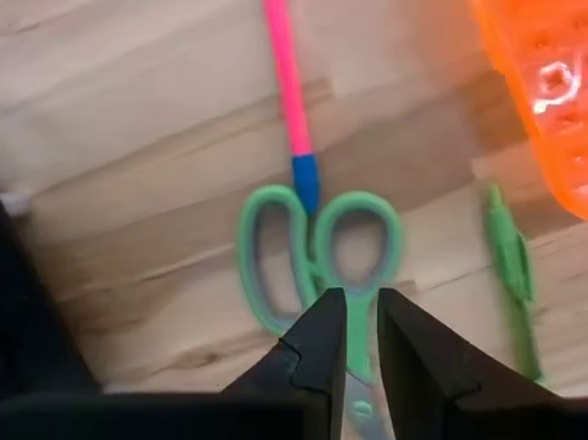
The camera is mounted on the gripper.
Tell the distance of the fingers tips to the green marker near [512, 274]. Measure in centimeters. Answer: 11.9cm
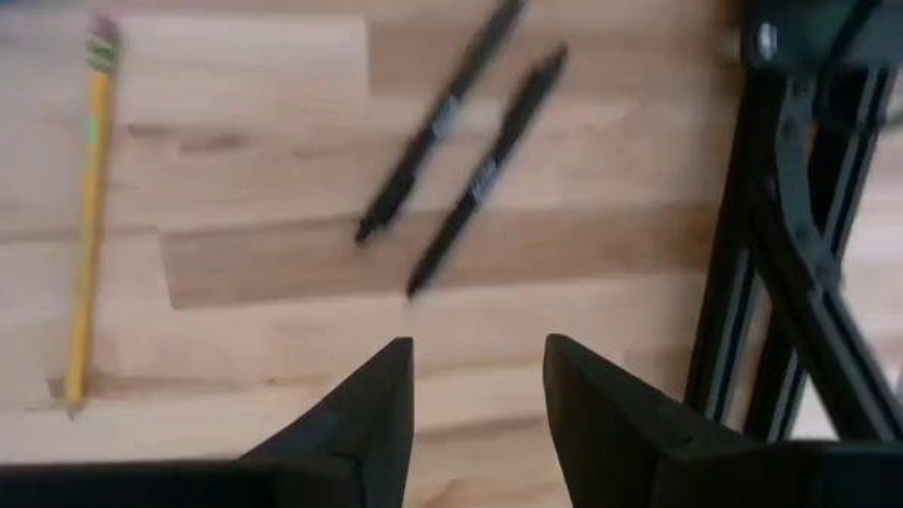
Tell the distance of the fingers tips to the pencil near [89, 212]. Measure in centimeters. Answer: 20.5cm
